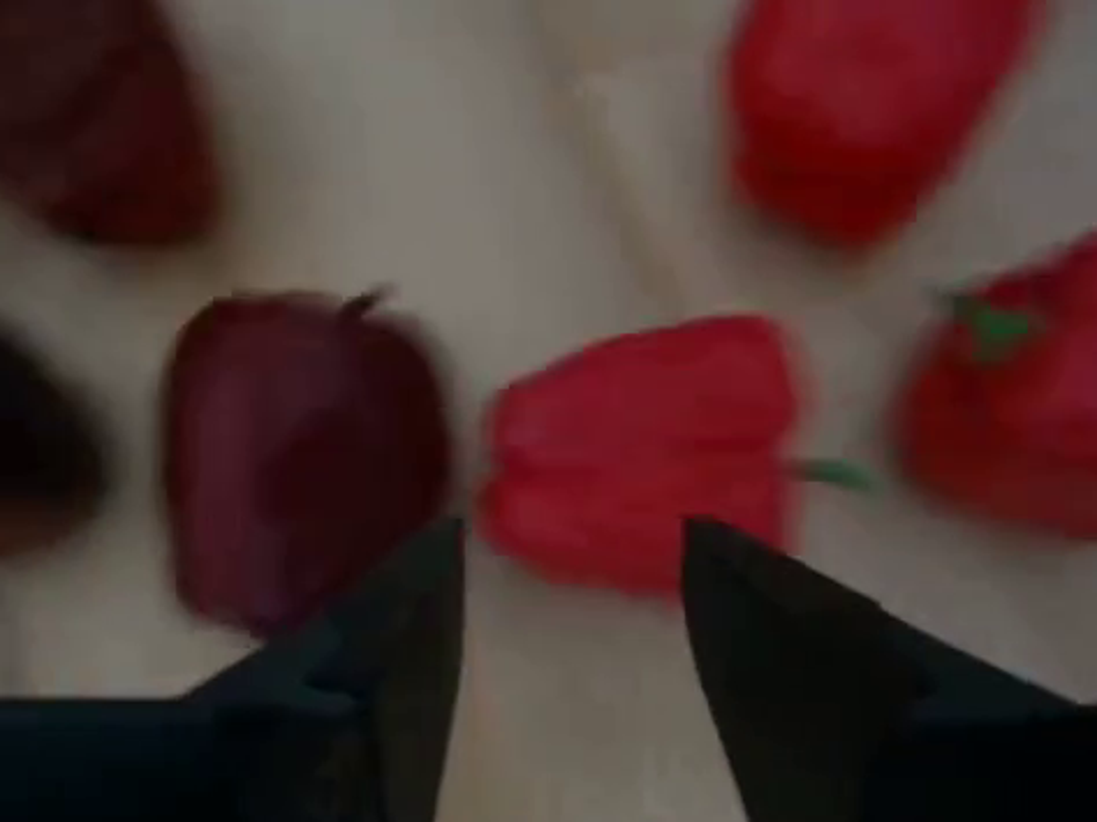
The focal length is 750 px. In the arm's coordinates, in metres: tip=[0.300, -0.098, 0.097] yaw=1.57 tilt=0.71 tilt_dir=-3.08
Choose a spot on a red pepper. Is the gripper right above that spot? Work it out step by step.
Red pepper: at (1072, 429)
Going straight down, the gripper lands at: (573, 626)
Gap right in the picture ≈ 0.112 m
Gap up in the picture ≈ 0.037 m
Picture right, in the arm's axes = (cos(yaw), sin(yaw)) = (cos(1.57), sin(1.57)) = (0.001, 1.000)
Picture up, in the arm's axes = (-sin(yaw), cos(yaw)) = (-1.000, 0.001)
Move = gap right × picture right + gap up × picture up = 0.112 × (0.001, 1.000) + 0.037 × (-1.000, 0.001) = (-0.037, 0.112) m
New position = tip + move = (0.300, -0.098) + (-0.037, 0.112) = (0.263, 0.014) m
Length of the move = √((-0.037)² + 0.112²) = 0.118 m
Lined up (within 0.02 m)? 0.118 ≥ 0.02, so no
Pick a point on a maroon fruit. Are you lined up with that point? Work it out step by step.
Maroon fruit: at (306, 427)
Going straight down, the gripper lands at: (573, 626)
Gap right in the picture ≈ -0.056 m
Gap up in the picture ≈ 0.035 m
Picture right, in the arm's axes = (cos(yaw), sin(yaw)) = (cos(1.57), sin(1.57)) = (0.001, 1.000)
Picture up, in the arm's axes = (-sin(yaw), cos(yaw)) = (-1.000, 0.001)
Move = gap right × picture right + gap up × picture up = -0.056 × (0.001, 1.000) + 0.035 × (-1.000, 0.001) = (-0.035, -0.056) m
New position = tip + move = (0.300, -0.098) + (-0.035, -0.056) = (0.265, -0.154) m
Length of the move = √((-0.035)² + (-0.056)²) = 0.066 m
Lined up (within 0.02 m)? 0.066 ≥ 0.02, so no
